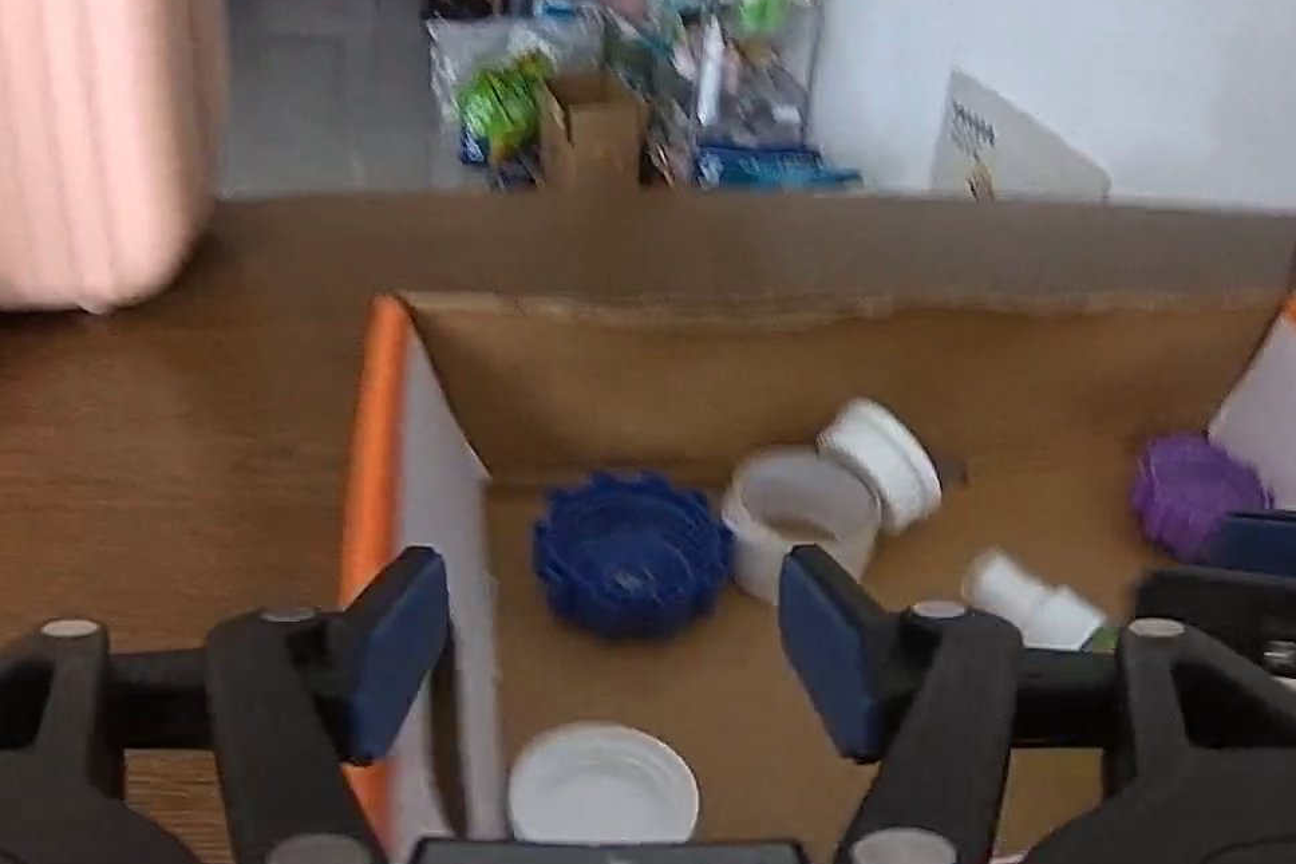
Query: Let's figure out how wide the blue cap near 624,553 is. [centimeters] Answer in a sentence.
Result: The span of the blue cap near 624,553 from edge to edge is 5.3 cm.
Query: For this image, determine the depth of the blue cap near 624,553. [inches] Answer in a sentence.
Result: The blue cap near 624,553 lies at roughly 10.3 in from the camera.
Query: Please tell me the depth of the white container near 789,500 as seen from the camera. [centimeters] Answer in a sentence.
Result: The camera is separated from the white container near 789,500 by 28.5 cm.
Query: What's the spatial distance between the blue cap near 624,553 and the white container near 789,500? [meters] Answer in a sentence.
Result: Measured point to point, the blue cap near 624,553 and the white container near 789,500 are 0.054 m apart.
